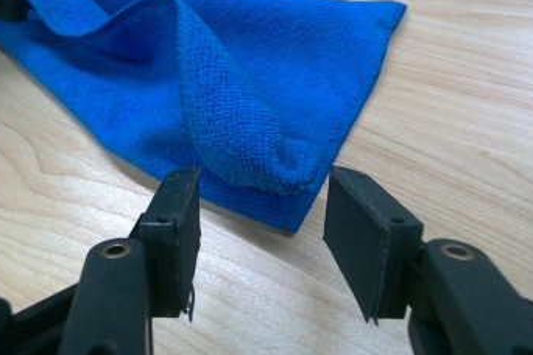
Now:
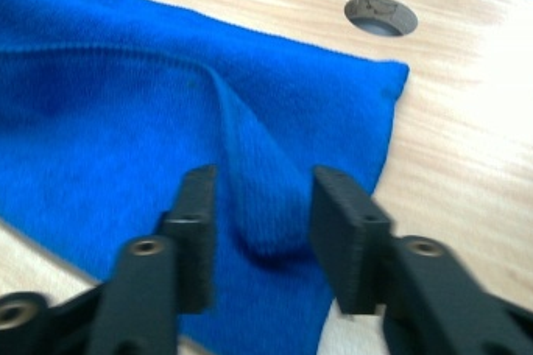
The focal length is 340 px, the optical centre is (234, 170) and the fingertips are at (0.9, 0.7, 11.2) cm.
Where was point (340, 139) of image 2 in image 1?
[340, 60]
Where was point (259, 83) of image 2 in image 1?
[272, 21]
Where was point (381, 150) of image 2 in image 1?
[374, 69]
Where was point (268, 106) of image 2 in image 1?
[280, 39]
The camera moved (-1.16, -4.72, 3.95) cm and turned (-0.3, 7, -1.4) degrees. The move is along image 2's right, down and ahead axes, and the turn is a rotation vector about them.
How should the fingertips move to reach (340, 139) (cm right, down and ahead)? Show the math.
Match in image 1: (340, 60)
Lens distortion: small
Corrected for the turn = (340, 60) rotated by (0.3, -7, 1.4) degrees = (299, 63)
Parallax in y = 63 - 139 = -76 px
Pixels from centre = 63 - 170 = -107 px
Depth = (focal length * move down - pixels from centre * move ahead) / parallax = (340 * (-4.72) - (-107) * 3.95) / (-76) = (-1604.8 - (-422.65)) / (-76) = -1182.15 / (-76) = 15.6 cm
Right of the camera = (x - centre x) * depth / focal length = (340 - 234) * 15.6 / 340 = 4.9 cm
Down from the camera = (y - centre y) * depth / focal length = (139 - 170) * 15.6 / 340 = -1.4 cm
From the fingertips = (right, down, depth) - fingertips = (4.9, -1.4, 15.6) - (0.9, 0.7, 11.2) = (4.0, -2.1, 4.4) cm
If I closed now, would that point be between the fingertips? no
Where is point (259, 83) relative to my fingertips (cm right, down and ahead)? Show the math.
Match in image 1: (272, 21)
Lens distortion: small
Corrected for the turn = (272, 21) rotated by (0.3, -7, 1.4) degrees = (234, 20)
Parallax in y = 20 - 83 = -63 px
Pixels from centre = 20 - 170 = -150 px
Depth = (focal length * move down - pixels from centre * move ahead) / parallax = (340 * (-4.72) - (-150) * 3.95) / (-63) = (-1604.8 - (-592.5)) / (-63) = -1012.3 / (-63) = 16.1 cm
Right of the camera = (x - centre x) * depth / focal length = (259 - 234) * 16.1 / 340 = 1.2 cm
Down from the camera = (y - centre y) * depth / focal length = (83 - 170) * 16.1 / 340 = -4.1 cm
From the fingertips = (right, down, depth) - fingertips = (1.2, -4.1, 16.1) - (0.9, 0.7, 11.2) = (0.3, -4.8, 4.9) cm
If I closed now, would that point be between the fingertips? no
